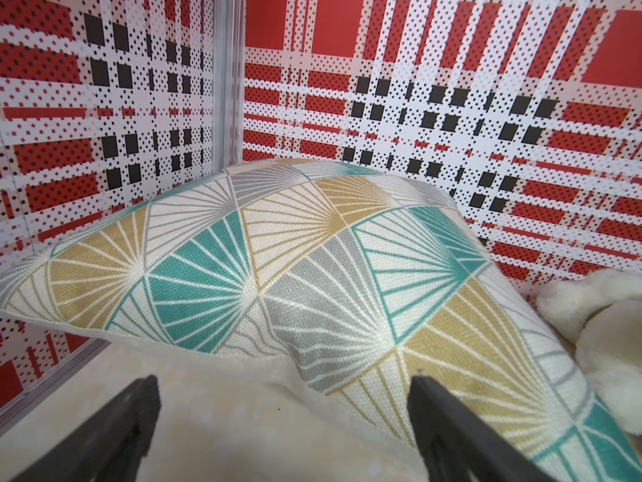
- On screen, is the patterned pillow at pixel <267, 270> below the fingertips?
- No.
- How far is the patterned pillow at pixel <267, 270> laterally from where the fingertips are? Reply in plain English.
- To be in line with the patterned pillow at pixel <267, 270>, the fingertips should slide 0.008 meters to the left.
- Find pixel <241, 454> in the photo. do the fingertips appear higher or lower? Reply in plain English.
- In the photo, the fingertips appear higher than pixel <241, 454>.
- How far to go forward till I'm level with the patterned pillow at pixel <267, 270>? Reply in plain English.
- Moving straight along its axis, the tool tip reaches the level of the patterned pillow at pixel <267, 270> after 0.073 meters.
